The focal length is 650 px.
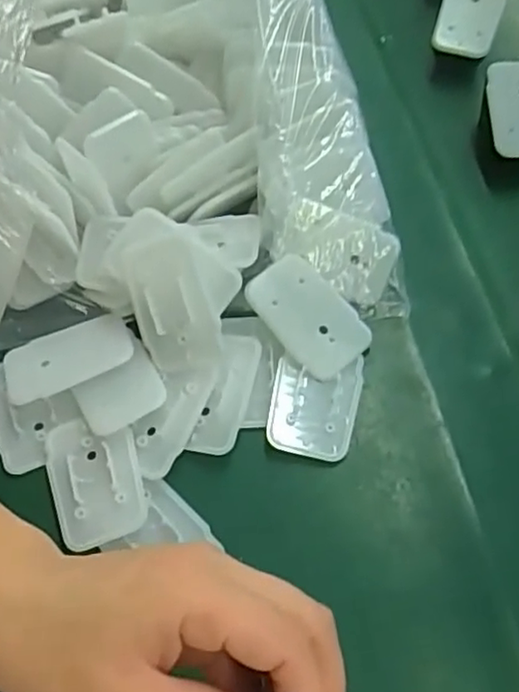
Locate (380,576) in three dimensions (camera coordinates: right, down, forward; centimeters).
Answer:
(5.6, 10.7, 29.8)

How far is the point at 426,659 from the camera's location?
27.7 centimetres

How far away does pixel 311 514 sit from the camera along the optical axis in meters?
0.32

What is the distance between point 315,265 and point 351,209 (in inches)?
1.46

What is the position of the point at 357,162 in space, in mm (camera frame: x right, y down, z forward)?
(54, -101, 367)

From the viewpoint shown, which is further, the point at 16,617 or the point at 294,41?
the point at 294,41

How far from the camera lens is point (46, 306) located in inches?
14.74

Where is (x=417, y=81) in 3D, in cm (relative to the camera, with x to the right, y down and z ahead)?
(11.6, -19.4, 49.4)

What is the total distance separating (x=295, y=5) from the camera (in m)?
0.38

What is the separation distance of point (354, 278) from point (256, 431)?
104 mm

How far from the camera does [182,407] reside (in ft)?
1.09

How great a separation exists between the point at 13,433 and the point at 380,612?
8.04 inches

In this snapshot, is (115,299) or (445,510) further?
(115,299)

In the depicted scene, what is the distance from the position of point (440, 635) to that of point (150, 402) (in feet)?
0.57

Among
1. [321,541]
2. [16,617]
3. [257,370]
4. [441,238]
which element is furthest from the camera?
[441,238]

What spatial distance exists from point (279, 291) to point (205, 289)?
0.143 feet

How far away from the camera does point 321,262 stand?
364 millimetres

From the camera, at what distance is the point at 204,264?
0.34m

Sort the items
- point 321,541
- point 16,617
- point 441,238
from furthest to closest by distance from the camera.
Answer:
point 441,238
point 321,541
point 16,617

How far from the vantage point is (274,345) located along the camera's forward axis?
357mm

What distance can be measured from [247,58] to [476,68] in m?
0.18

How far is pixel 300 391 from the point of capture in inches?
13.53

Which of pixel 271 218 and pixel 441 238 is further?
pixel 441 238
